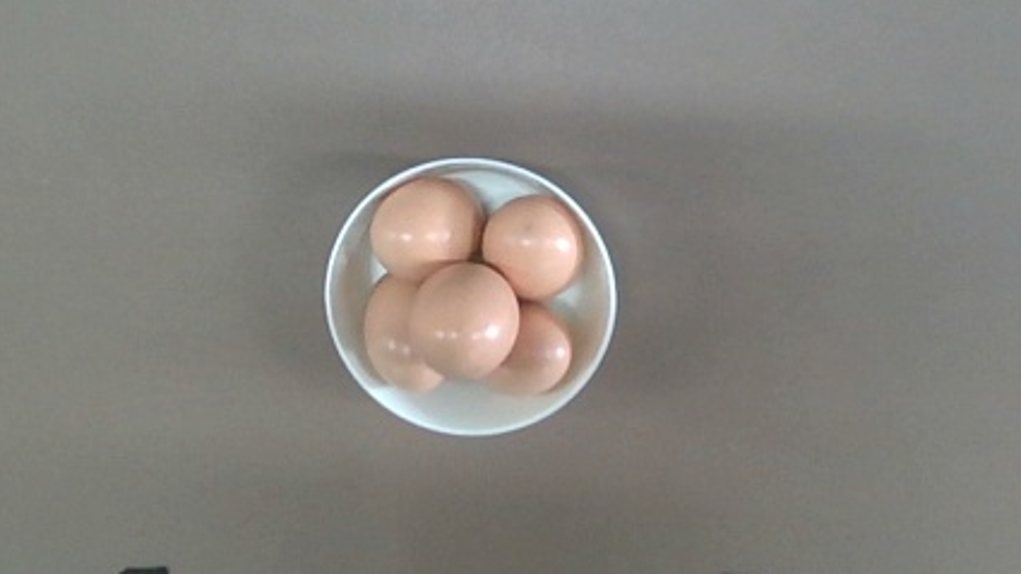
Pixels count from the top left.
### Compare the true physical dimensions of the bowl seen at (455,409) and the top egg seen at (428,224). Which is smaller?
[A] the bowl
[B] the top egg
[B] the top egg

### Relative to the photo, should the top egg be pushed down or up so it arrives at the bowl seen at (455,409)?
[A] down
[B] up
[A] down

